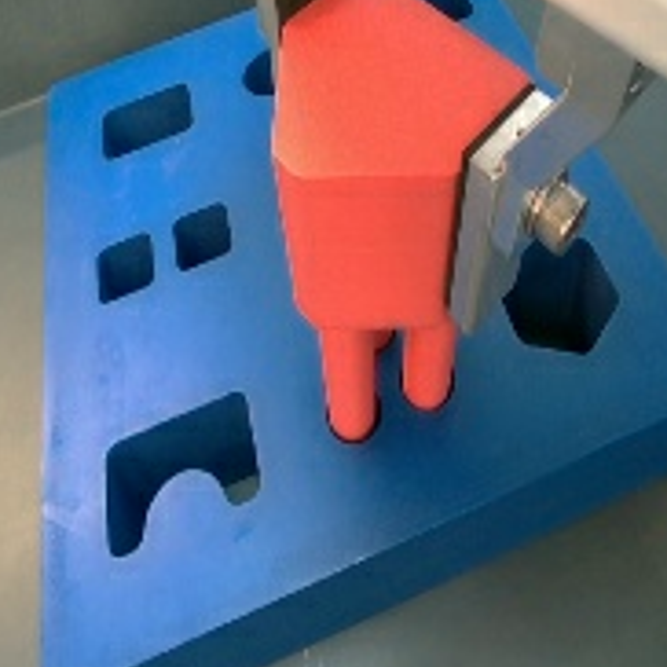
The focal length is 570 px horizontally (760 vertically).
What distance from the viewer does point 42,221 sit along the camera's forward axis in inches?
12.99

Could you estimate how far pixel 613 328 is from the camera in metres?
0.194

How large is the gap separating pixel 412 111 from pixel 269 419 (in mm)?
105

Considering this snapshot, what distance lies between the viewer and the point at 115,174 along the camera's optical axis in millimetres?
262

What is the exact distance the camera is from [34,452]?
266mm

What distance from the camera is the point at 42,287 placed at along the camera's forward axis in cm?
30.8

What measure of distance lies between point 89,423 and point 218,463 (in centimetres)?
4.9

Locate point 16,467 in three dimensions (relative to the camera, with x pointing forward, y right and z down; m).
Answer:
(0.264, -0.142, 0.045)

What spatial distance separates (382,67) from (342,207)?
1.12 inches

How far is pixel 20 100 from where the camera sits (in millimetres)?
376

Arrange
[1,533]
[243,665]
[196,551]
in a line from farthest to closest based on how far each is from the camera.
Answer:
[1,533]
[243,665]
[196,551]

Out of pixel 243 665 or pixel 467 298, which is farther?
pixel 243 665

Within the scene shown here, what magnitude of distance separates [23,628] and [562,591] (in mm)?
209

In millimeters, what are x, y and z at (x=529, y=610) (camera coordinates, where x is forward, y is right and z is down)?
(207, 72, 76)

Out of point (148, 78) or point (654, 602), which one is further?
point (148, 78)

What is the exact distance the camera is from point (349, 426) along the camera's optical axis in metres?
0.184

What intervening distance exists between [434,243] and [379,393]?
0.262 feet

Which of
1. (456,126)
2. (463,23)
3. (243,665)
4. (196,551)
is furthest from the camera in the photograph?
(463,23)

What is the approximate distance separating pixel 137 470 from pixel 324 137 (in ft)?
0.451

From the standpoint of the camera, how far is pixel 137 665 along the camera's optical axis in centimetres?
17.1

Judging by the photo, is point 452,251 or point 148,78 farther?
point 148,78

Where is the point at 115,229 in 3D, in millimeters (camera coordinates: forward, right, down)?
(247, -93, -34)

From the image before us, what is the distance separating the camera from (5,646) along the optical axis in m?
0.230
